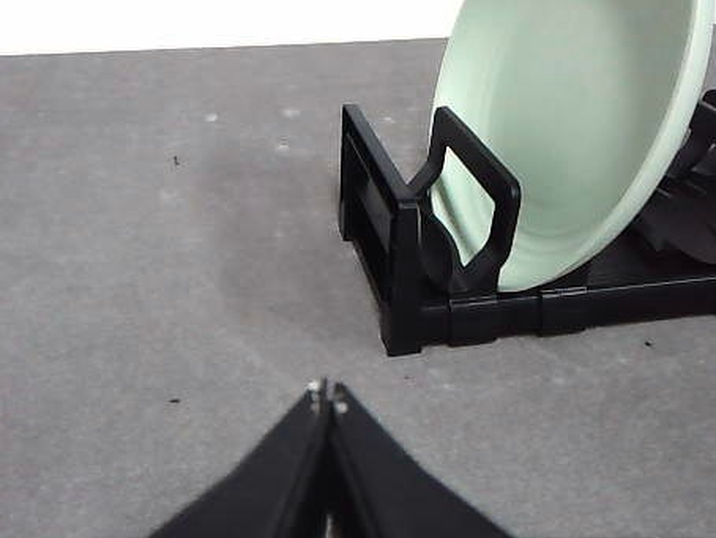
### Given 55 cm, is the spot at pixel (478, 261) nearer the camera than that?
Yes

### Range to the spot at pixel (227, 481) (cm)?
9.2 cm

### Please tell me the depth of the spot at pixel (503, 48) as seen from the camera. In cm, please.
39.7 cm

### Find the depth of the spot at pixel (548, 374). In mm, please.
319 mm

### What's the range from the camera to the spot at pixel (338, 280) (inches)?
14.8 in

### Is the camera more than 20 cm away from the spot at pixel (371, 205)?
Yes

